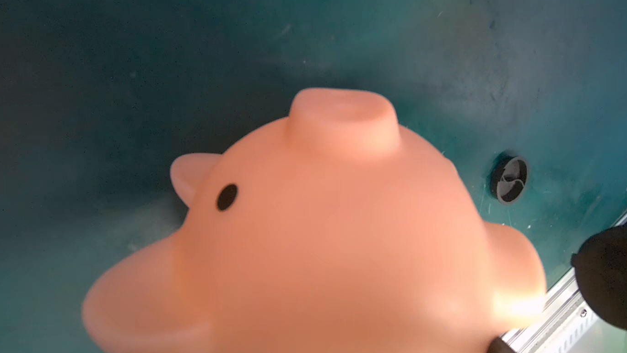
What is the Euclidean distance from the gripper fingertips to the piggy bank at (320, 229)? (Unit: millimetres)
42
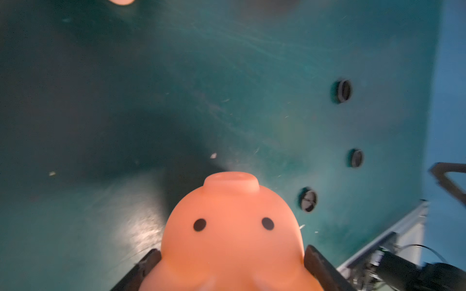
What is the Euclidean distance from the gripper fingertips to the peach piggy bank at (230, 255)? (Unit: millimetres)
6
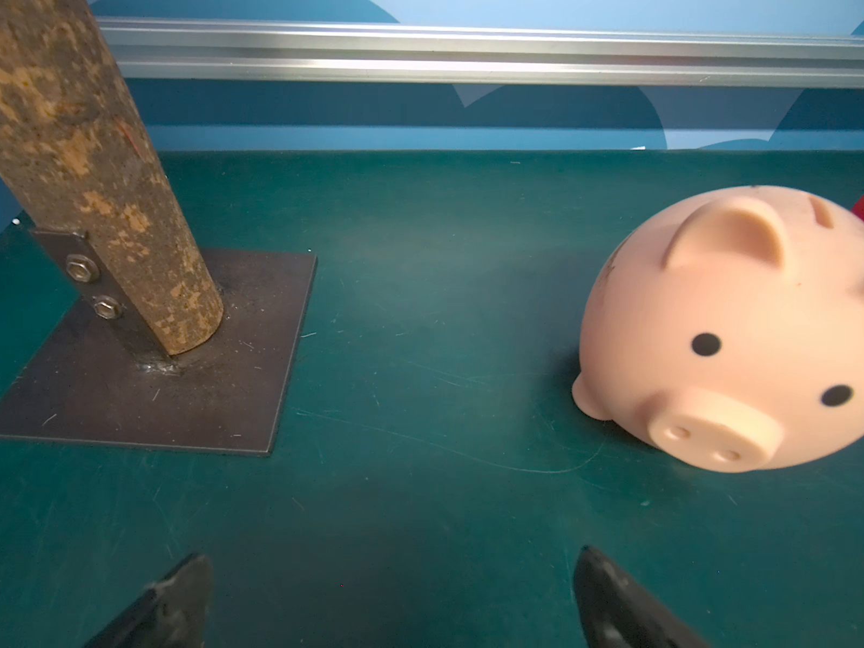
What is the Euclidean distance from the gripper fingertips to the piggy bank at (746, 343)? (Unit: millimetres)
124
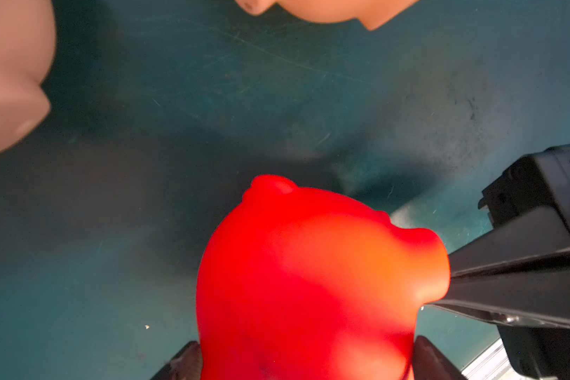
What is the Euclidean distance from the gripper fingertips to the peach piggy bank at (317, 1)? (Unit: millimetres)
121
